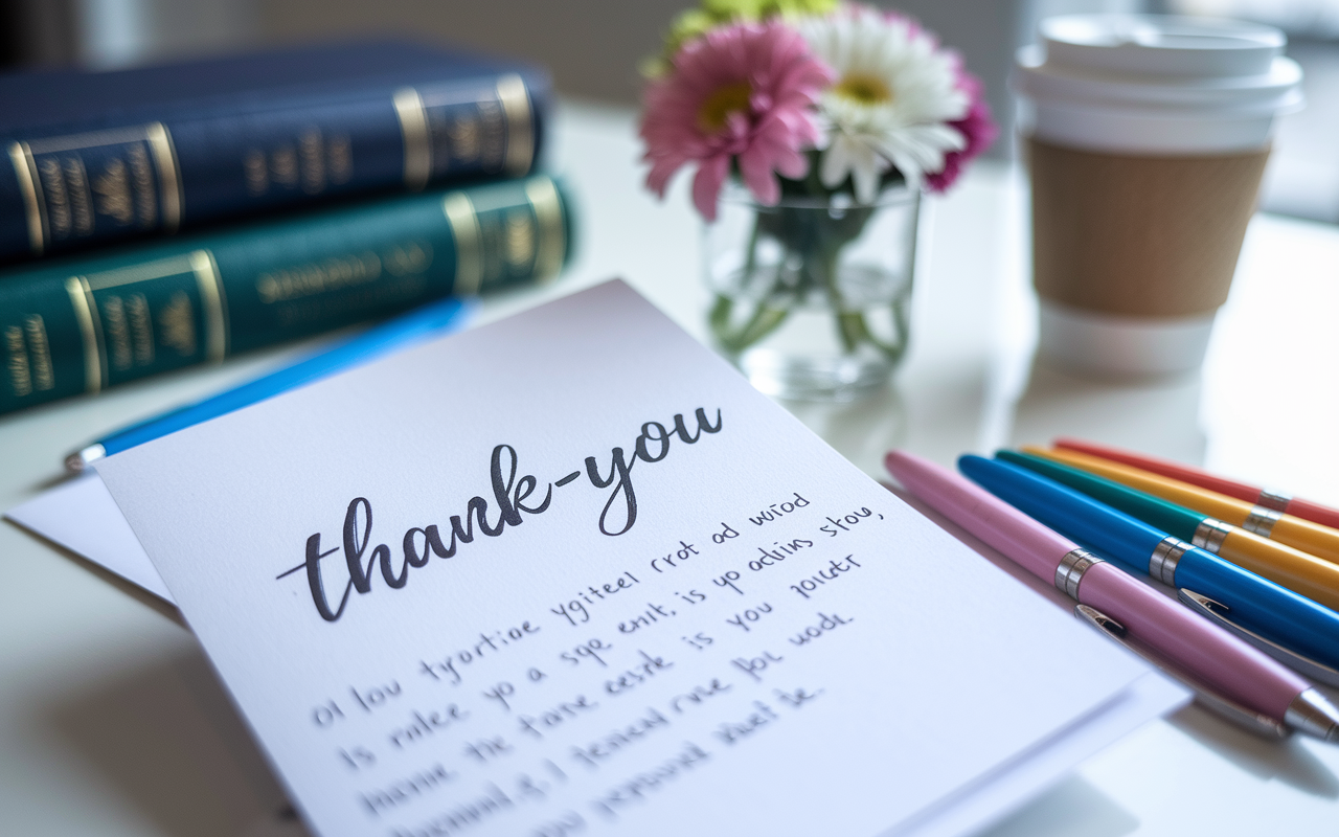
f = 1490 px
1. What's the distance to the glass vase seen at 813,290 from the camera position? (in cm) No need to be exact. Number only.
47
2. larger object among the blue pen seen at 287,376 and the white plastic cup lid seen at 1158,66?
blue pen
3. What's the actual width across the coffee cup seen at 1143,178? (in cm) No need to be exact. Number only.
7
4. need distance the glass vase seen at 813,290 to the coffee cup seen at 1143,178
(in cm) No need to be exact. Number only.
11
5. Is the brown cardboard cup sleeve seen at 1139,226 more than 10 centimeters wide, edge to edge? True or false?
false
